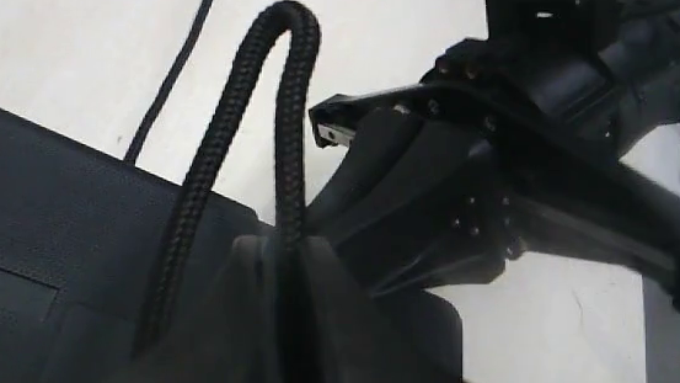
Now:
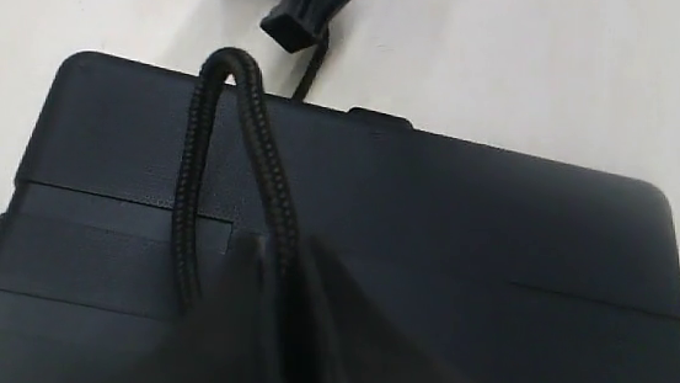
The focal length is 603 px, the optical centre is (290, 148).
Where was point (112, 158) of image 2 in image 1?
out of view
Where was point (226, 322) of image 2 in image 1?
on the gripper
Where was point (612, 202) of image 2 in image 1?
[415, 316]
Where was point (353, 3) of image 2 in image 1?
hidden
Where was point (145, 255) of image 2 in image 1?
out of view
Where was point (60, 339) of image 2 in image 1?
out of view
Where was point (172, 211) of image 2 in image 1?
out of view
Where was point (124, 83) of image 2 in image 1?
out of view
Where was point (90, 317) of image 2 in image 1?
out of view
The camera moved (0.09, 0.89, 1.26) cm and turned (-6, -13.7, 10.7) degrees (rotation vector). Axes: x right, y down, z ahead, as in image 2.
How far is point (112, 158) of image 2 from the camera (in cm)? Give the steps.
Match in image 1: out of view, so can't triangulate
Depth by eye ≈ 22.7 cm
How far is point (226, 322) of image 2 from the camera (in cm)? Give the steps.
Match in image 1: it moves with the camera, so can't triangulate
Depth by eye ≈ 8.2 cm
